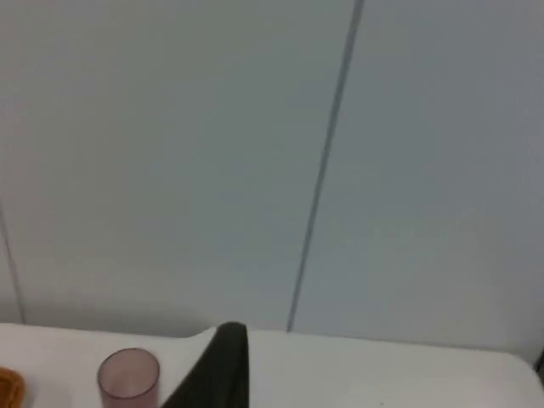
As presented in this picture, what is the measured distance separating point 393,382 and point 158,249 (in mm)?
385

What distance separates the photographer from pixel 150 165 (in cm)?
62.9

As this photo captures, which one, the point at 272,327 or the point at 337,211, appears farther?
the point at 272,327

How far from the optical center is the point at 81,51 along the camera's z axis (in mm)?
545

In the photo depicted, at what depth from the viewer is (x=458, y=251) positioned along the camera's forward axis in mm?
697

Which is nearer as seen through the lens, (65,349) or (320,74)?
(320,74)

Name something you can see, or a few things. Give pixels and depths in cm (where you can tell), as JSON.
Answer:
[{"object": "translucent pink cup", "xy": [127, 376], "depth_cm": 63.6}, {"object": "basket", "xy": [7, 387]}]

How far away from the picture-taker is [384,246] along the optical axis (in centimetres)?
69.7

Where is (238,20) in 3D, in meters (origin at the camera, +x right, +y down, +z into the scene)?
(-0.032, -0.197, 0.518)

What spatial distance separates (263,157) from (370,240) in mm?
190

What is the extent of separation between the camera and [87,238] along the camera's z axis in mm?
703

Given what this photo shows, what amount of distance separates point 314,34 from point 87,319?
1.788 feet

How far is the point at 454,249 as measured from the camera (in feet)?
2.282

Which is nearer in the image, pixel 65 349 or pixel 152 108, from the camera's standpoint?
pixel 152 108

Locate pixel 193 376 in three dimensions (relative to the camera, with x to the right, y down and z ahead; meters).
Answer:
(-0.013, 0.027, 0.089)

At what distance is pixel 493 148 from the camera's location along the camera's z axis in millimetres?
600

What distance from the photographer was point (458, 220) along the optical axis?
666 mm

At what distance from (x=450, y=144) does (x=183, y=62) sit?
0.312m
